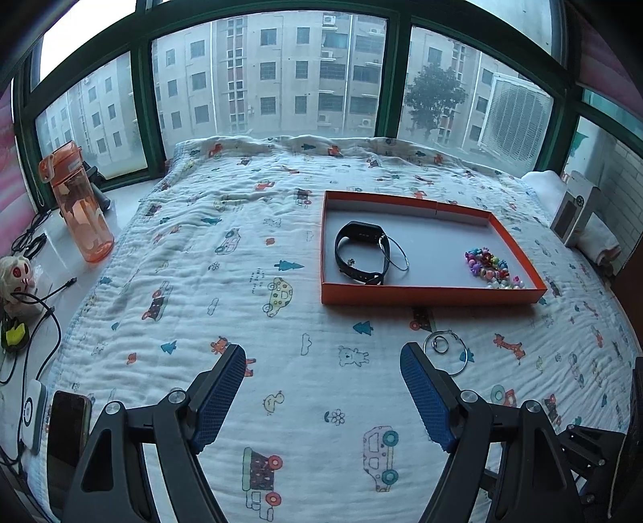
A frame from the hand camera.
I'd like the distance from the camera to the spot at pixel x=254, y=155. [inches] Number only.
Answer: 19.4
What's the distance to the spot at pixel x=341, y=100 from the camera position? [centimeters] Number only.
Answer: 47.3
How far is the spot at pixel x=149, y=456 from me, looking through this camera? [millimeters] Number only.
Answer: 124
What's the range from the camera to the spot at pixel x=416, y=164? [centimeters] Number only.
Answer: 52.3
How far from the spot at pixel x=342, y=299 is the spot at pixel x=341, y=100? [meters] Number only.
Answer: 0.503
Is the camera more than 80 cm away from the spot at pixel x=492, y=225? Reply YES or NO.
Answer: NO
